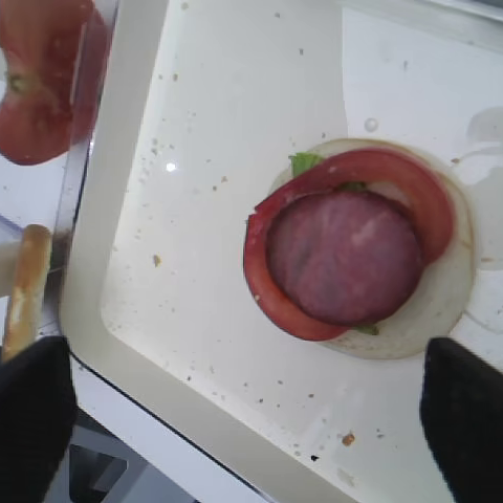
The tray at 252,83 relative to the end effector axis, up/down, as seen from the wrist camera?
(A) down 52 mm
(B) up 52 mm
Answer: B
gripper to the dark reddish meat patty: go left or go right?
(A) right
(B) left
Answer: A
